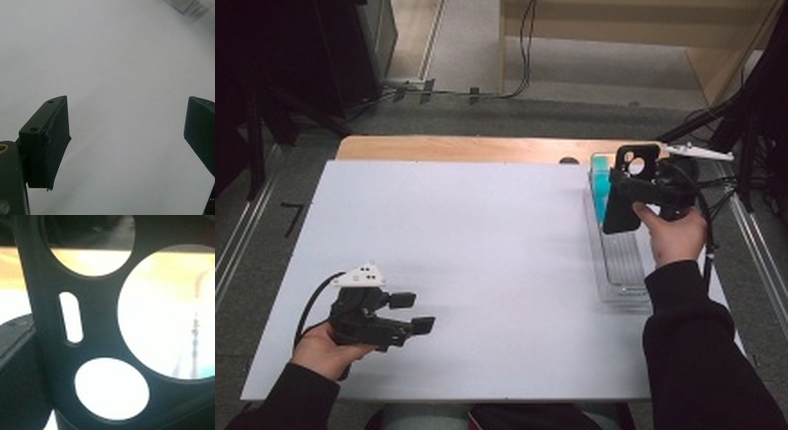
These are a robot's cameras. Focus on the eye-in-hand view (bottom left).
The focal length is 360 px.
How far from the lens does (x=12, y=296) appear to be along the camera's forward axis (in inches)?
17.10

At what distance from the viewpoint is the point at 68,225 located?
1642 millimetres

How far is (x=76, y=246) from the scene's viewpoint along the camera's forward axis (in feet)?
5.437

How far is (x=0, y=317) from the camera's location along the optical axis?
413 mm

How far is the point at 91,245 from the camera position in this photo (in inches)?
65.16
